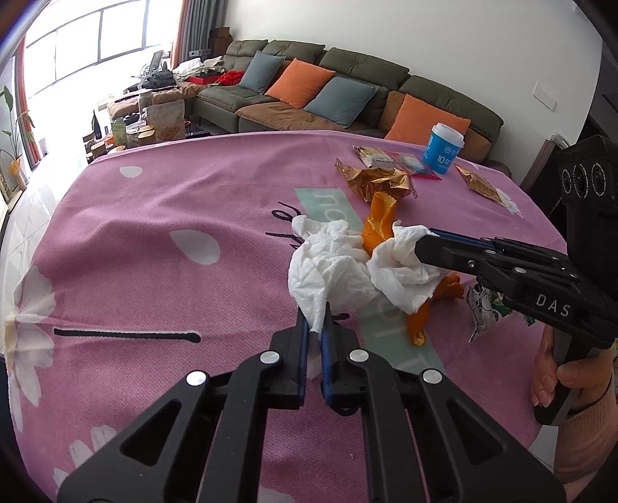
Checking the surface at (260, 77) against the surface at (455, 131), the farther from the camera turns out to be the surface at (260, 77).
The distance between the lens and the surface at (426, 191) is 268 mm.
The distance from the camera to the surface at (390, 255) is 135 mm.
